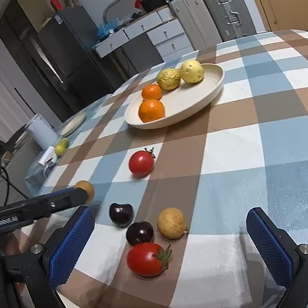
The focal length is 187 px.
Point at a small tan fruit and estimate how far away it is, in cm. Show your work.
Position in the image: (172, 223)
Edge pixels: (157, 228), (185, 219)
Size in the image = sqrt((185 - 157)^2 + (228 - 219)^2) = 29 px
True size: about 2.4 cm
Depth = focal length * true size / size in the image = 187 * 2.4 / 29 = 15.5 cm
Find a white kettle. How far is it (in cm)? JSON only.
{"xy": [38, 133], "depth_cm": 97.0}
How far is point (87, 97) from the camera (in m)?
2.252
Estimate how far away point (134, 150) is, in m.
0.287
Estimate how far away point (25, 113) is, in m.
2.679
